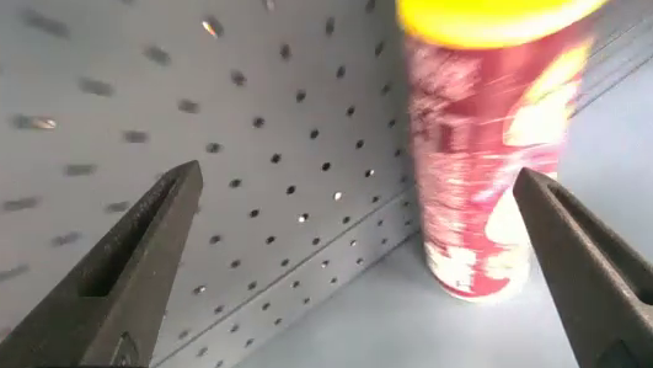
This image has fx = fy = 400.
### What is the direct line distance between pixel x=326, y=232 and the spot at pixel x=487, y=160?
approximately 121mm

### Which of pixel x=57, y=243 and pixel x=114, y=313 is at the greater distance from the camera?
pixel x=57, y=243

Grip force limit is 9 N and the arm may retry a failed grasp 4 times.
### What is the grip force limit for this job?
9 N

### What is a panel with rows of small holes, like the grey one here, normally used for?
It is normally used for hanging or mounting things on, such as hooks or shelf fittings.

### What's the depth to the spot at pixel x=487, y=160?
approximately 179mm

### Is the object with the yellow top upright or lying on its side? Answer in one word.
Upright

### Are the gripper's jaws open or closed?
They are open.

